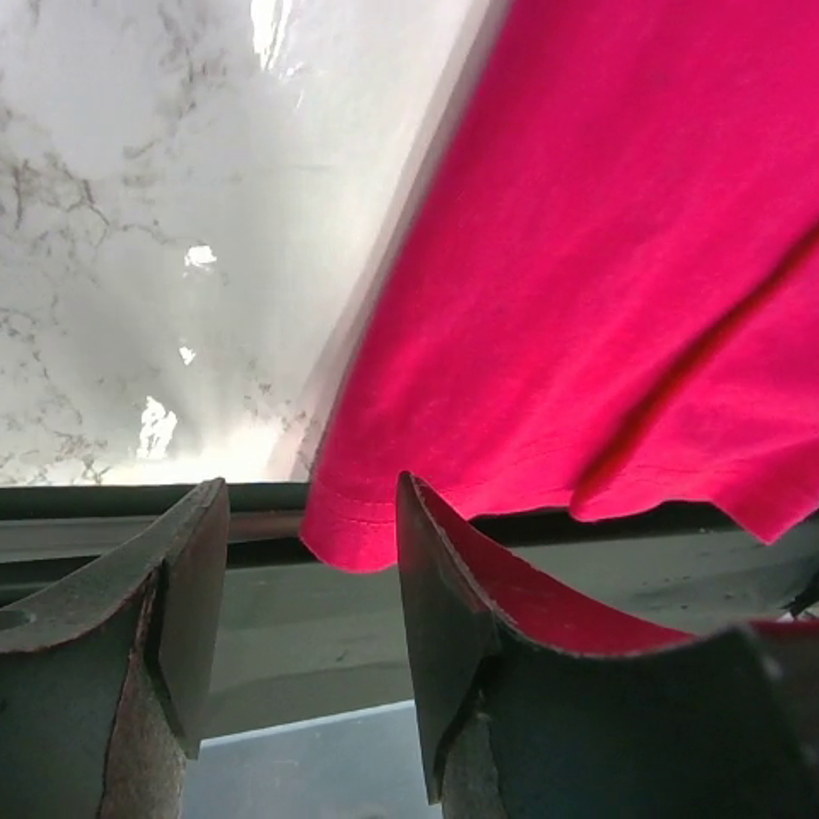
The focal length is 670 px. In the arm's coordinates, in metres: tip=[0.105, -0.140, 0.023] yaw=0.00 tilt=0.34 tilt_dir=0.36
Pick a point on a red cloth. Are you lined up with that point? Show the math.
Red cloth: at (609, 331)
Spot straight below the gripper: (282, 436)
Offset right in the picture ≈ 0.079 m
Offset up in the picture ≈ 0.019 m
Picture right, in the arm's axes = (cos(yaw), sin(yaw)) = (cos(0.00), sin(0.00)) = (1.000, 0.000)
Picture up, in the arm's axes = (-sin(yaw), cos(yaw)) = (0.000, 1.000)
Move = offset right · picture right + offset up · picture up = 0.079 · (1.000, 0.000) + 0.019 · (0.000, 1.000) = (0.079, 0.019) m
Goal = tip + move = (0.105, -0.140) + (0.079, 0.019) = (0.184, -0.121) m
Distance to move = √(0.079² + 0.019²) = 0.081 m
Lined up (within 0.02 m)? 0.081 ≥ 0.02, so no
